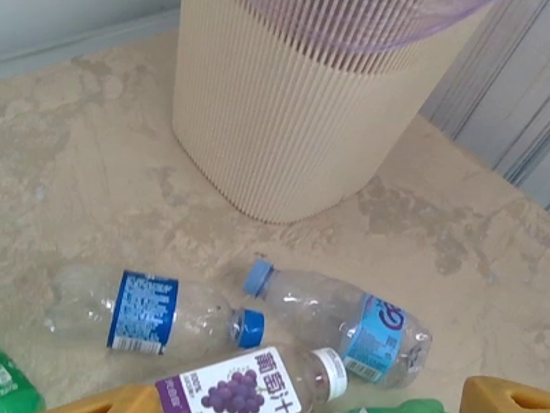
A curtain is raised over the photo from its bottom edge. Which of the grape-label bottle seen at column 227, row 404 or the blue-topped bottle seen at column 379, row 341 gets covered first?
the grape-label bottle
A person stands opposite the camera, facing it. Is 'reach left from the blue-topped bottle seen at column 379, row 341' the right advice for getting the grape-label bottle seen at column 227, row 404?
no
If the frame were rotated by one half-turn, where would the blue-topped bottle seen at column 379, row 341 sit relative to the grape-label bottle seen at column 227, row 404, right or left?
left
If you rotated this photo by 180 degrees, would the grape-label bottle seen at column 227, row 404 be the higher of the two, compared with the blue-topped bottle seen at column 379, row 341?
yes
